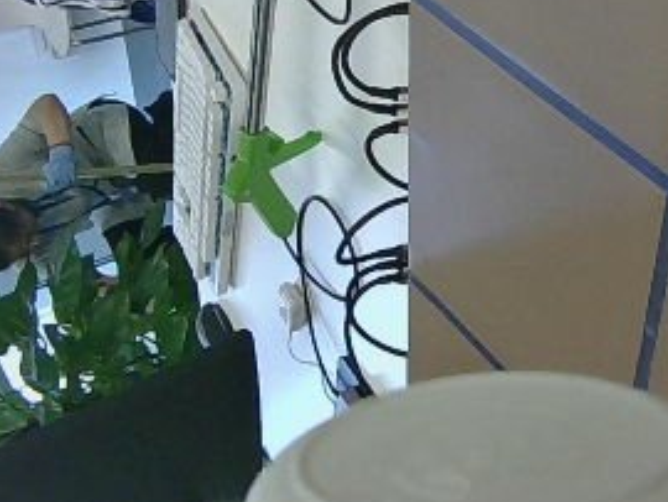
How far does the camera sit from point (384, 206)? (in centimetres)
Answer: 87.1 centimetres.
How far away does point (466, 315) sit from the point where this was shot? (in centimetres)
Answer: Point (466, 315) sits about 80.9 centimetres away.
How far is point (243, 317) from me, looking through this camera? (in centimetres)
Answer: The depth is 156.3 centimetres.
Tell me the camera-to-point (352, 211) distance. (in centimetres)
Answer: I'd say 110.2 centimetres.
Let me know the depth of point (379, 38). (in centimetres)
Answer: It's 87.5 centimetres away.
